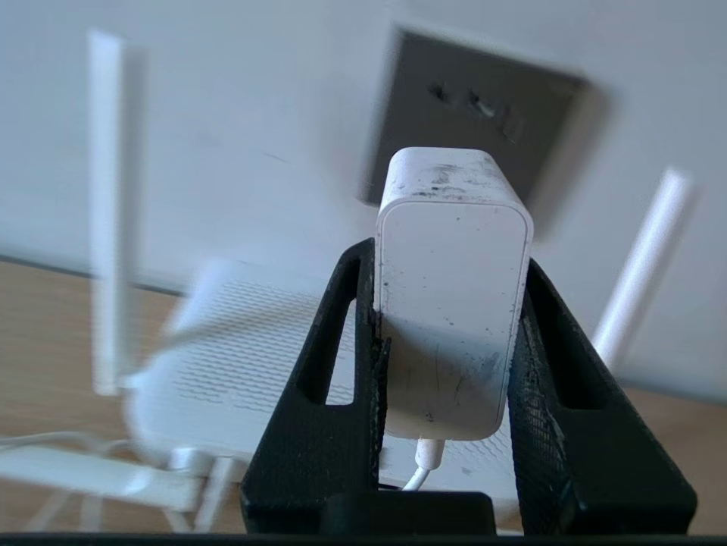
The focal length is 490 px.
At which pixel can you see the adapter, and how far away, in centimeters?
(450, 296), 9.6 centimeters

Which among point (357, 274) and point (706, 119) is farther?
point (706, 119)

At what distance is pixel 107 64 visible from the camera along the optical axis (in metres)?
0.252

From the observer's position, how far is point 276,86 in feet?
0.813

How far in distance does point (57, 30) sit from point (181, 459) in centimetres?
21.8

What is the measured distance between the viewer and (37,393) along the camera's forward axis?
0.294 metres

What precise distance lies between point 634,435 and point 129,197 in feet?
0.982

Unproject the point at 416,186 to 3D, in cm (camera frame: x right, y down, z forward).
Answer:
(1.1, -1.7, 9.6)

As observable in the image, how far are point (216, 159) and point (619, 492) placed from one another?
0.854 ft

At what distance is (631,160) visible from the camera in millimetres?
247

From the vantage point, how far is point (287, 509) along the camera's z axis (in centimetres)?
6.6

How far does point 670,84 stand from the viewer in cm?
22.4

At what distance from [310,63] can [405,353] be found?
18.2 cm

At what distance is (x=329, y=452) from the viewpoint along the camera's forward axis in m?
0.073

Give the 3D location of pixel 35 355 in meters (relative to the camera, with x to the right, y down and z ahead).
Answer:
(-0.201, 0.051, 0.313)

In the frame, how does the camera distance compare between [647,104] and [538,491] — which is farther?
[647,104]

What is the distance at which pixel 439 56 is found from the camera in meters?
0.223
